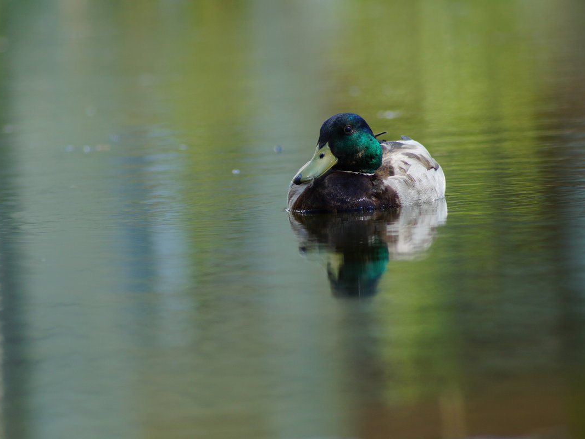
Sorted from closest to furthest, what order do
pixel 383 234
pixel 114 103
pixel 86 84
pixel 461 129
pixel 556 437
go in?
pixel 556 437
pixel 383 234
pixel 461 129
pixel 114 103
pixel 86 84

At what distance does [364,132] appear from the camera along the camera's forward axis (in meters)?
10.8

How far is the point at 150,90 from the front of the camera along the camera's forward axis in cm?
2562

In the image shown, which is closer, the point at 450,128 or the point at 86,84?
the point at 450,128

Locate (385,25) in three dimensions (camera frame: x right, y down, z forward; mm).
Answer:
(3297, -6846, 42580)

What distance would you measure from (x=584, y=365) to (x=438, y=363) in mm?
696

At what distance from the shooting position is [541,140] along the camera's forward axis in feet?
47.2

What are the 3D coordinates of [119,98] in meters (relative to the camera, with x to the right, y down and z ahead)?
(-3.51, -2.46, 24.48)

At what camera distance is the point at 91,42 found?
43.4 m

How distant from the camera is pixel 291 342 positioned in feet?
21.1

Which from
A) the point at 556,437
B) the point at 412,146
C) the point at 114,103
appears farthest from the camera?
the point at 114,103

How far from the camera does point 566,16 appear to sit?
39.3 m

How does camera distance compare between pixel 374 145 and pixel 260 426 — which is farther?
pixel 374 145

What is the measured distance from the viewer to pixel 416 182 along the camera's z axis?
10.8 metres

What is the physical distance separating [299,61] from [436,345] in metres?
23.6

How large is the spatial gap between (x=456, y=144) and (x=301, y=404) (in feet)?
31.3

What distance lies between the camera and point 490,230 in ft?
30.3

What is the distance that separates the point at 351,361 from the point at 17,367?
177 cm

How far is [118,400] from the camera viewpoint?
5.66 m

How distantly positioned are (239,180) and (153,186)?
927mm

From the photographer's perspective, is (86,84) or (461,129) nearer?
(461,129)

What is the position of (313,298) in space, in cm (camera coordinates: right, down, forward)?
(13, 48, 742)

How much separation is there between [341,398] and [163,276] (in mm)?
3150
